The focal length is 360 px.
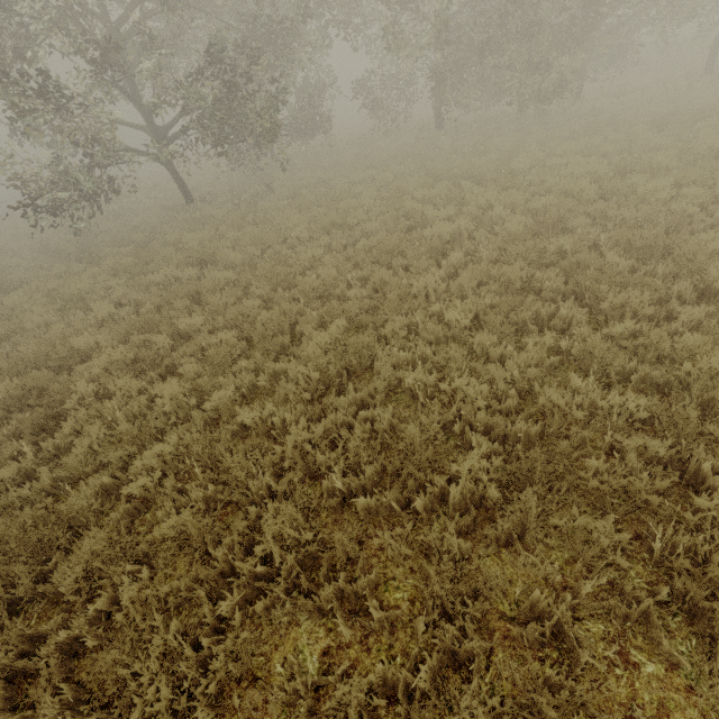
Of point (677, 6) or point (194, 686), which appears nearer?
point (194, 686)

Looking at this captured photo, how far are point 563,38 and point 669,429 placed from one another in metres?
17.5

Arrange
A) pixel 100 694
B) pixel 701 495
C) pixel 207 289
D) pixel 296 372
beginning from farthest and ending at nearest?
pixel 207 289 → pixel 296 372 → pixel 701 495 → pixel 100 694

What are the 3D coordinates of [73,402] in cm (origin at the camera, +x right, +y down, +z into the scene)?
(-447, 68, 562)

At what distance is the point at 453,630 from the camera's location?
2.53m

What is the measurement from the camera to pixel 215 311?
7391 mm

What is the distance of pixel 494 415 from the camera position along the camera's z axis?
414 cm

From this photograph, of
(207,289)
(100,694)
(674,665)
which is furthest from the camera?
(207,289)

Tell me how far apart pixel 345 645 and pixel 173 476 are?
2.61m

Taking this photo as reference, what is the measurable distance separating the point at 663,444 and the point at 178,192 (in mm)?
25311

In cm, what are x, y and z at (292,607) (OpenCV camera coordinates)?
(-57, 210, 304)

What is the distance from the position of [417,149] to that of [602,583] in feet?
61.0

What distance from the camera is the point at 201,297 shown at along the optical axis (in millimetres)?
8047

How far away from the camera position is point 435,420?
13.8 feet

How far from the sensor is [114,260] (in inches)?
448

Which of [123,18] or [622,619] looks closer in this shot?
[622,619]

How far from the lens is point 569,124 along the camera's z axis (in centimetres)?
1606

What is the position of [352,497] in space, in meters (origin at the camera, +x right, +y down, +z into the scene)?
(-0.08, 1.48, 3.87)

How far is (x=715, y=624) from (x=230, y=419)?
5023 millimetres

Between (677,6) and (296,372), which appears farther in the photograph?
(677,6)

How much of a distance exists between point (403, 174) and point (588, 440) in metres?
13.2

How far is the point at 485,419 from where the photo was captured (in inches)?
152

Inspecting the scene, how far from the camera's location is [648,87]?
60.9ft
